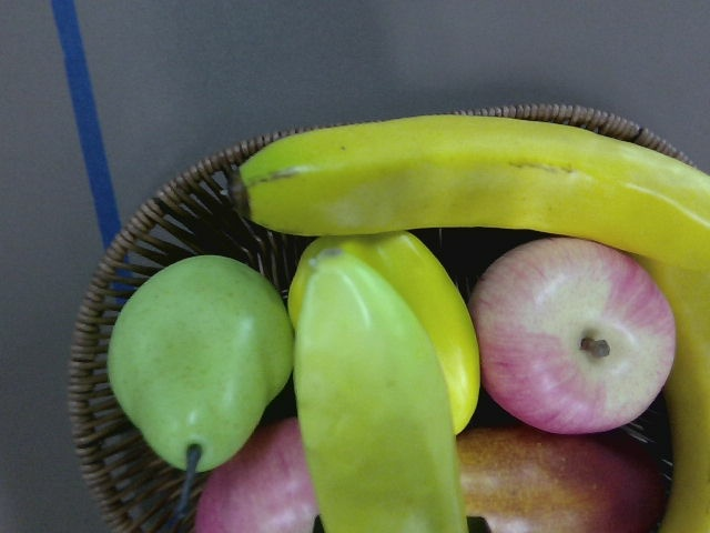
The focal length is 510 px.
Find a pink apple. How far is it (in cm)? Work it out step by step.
Location: (575, 327)
Endpoints: (559, 238), (591, 431)
Span in pixels = sqrt((591 - 559)^2 + (431 - 238)^2) = 196 px
Actual span ≈ 7.7 cm
Distance = focal length * actual span / span in pixels = 510 * 7.7 / 196 = 20.0 cm
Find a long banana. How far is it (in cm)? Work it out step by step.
Location: (368, 380)
Endpoints: (298, 407), (444, 382)
Span in pixels = sqrt((444 - 298)^2 + (407 - 382)^2) = 148 px
Actual span ≈ 4.1 cm
Distance = focal length * actual span / span in pixels = 510 * 4.1 / 148 = 14.1 cm
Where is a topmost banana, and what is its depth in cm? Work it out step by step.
Location: (437, 171)
Endpoints: (470, 225), (479, 117)
Span in pixels = sqrt((479 - 470)^2 + (225 - 117)^2) = 108 px
Actual span ≈ 4.0 cm
Distance = focal length * actual span / span in pixels = 510 * 4.0 / 108 = 18.9 cm
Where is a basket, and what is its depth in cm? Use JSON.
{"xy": [189, 219], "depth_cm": 22.0}
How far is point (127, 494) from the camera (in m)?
0.22
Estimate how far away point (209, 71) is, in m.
0.25
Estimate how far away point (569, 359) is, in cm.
19.2
